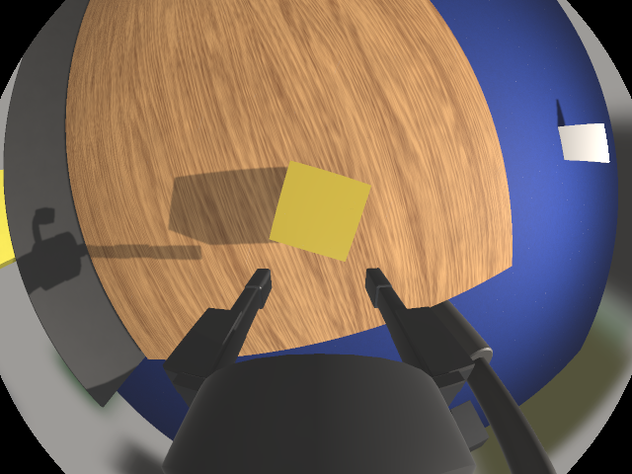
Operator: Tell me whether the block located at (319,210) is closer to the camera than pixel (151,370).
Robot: yes
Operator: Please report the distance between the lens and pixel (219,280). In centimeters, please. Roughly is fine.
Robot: Roughly 25 centimeters from the viewpoint.
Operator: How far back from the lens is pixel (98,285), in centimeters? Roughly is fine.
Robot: The depth is 29 centimeters.
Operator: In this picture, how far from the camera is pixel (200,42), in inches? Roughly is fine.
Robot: It's roughly 7 inches from the lens.
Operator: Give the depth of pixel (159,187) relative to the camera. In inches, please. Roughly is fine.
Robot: Pixel (159,187) sits about 9 inches away.
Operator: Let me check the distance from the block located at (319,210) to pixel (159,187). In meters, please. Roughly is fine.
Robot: Around 0.22 meters.
